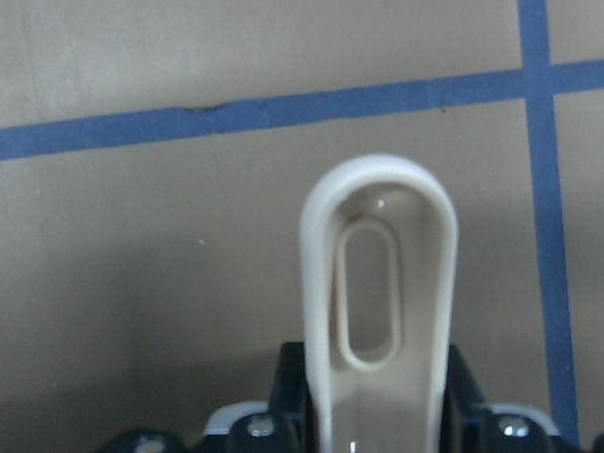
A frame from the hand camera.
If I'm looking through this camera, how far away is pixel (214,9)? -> 0.196 m
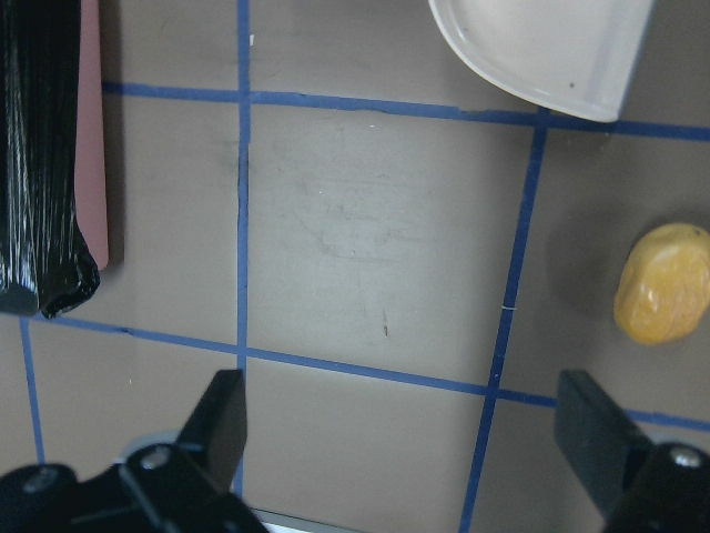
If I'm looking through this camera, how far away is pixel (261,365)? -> 0.507 m
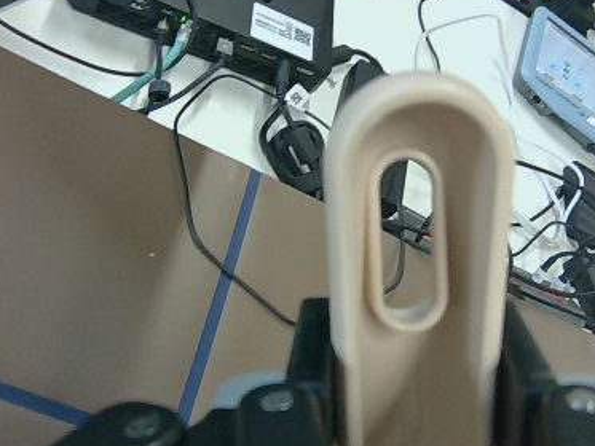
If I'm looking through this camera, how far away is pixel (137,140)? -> 0.580 m
